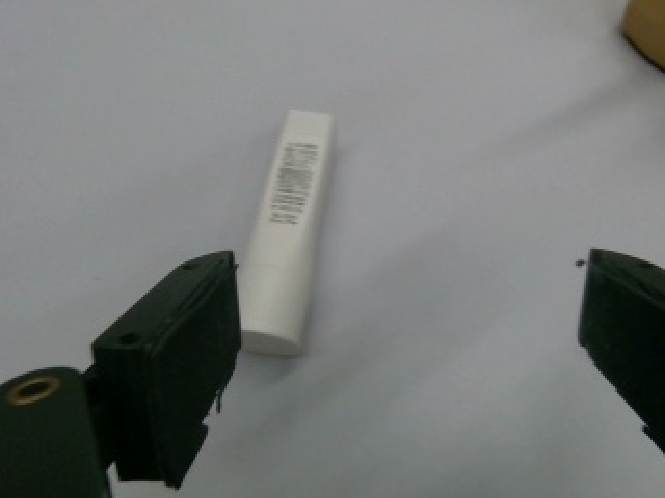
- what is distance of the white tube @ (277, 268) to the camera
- about 13.9 centimetres
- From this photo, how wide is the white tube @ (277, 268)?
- about 1.9 centimetres
